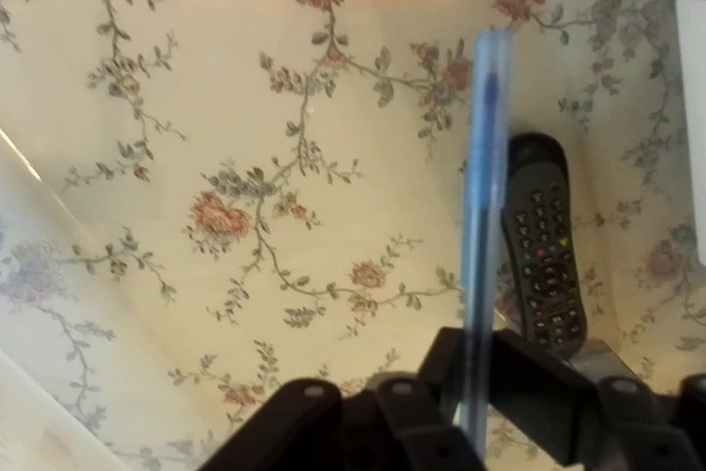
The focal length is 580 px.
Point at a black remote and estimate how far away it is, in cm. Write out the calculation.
Position in the image: (537, 204)
Endpoints: (509, 251), (572, 243)
Size in pixels = sqrt((572 - 509)**2 + (251 - 243)**2) = 64 px
True size ~ 4.5 cm
Depth = focal length * true size / size in pixels = 580 * 4.5 / 64 = 40.8 cm
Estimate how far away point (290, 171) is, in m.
0.369
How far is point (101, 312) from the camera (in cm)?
38.5
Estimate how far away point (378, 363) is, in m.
0.463
